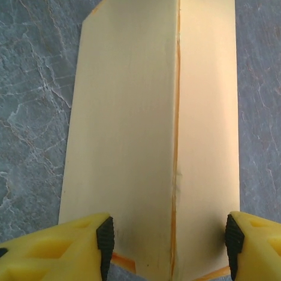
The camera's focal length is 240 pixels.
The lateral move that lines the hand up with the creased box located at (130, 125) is 1.7 cm left.
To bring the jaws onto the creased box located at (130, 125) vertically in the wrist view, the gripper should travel 3.1 cm up.
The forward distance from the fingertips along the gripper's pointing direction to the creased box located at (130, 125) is 2.8 cm.
